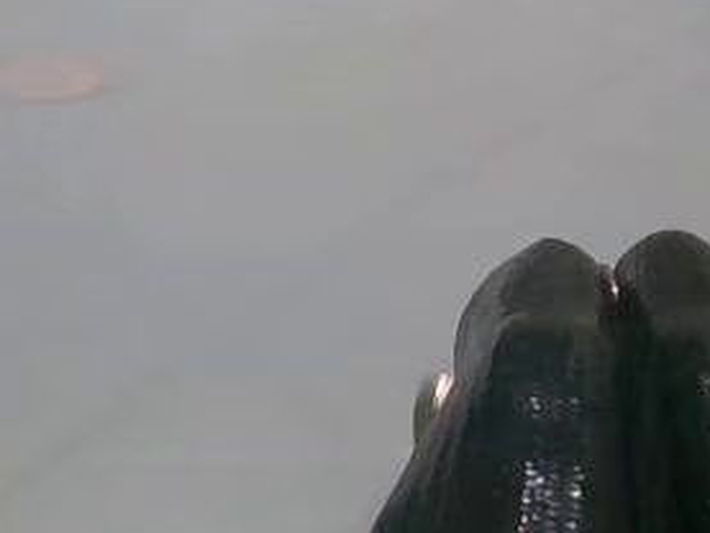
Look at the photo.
From where the picture was taken, the spot at (x=211, y=465) is about 9.3 inches away.
The spot at (x=229, y=175) lies at roughly 14.3 inches from the camera.
The z-distance from the camera to the spot at (x=219, y=349) is 10.9 inches.
The spot at (x=524, y=275) appears at a camera distance of 3.6 inches.
In the comparison between the spot at (x=293, y=180) and the spot at (x=16, y=78), the closer to the camera is the spot at (x=293, y=180).
Judging by eye, the spot at (x=244, y=275) is 12.1 inches from the camera.
